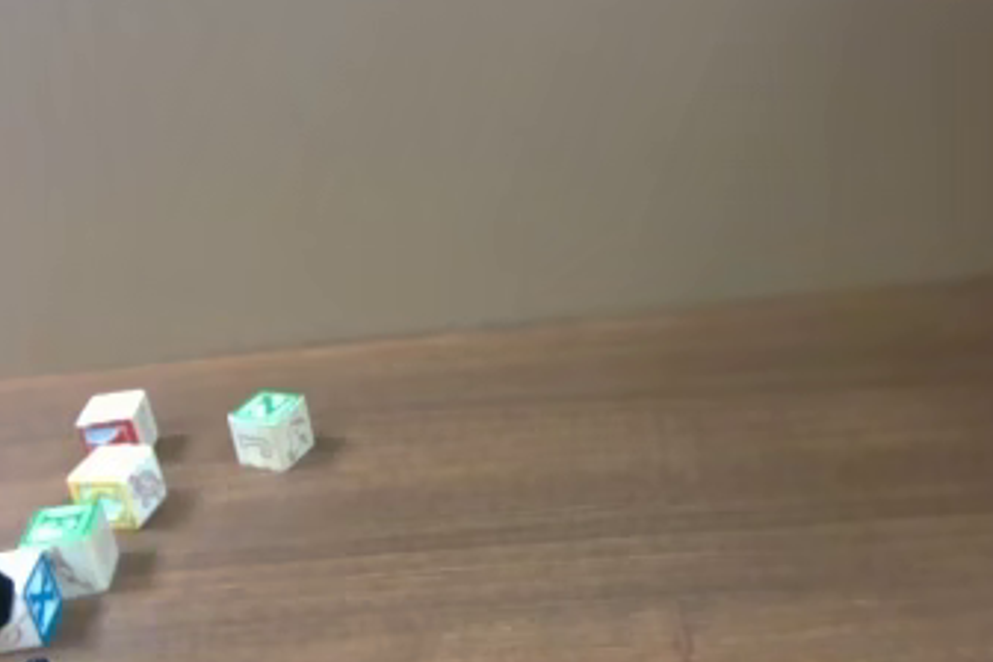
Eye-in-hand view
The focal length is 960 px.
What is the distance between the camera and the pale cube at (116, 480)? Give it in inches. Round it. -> 18 in
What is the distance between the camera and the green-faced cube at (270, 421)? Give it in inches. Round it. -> 19 in
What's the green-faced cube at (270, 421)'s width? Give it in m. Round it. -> 0.04 m
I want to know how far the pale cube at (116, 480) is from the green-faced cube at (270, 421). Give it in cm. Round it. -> 8 cm
